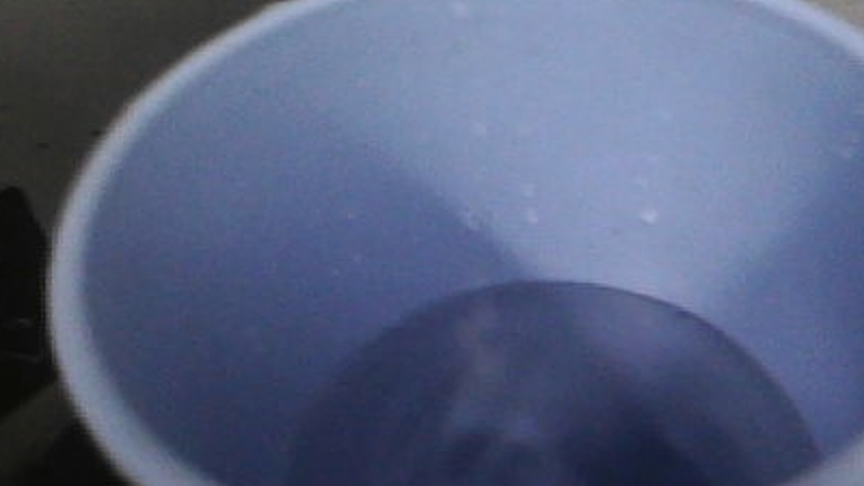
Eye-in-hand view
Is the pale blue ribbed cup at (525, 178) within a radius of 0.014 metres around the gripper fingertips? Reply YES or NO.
NO

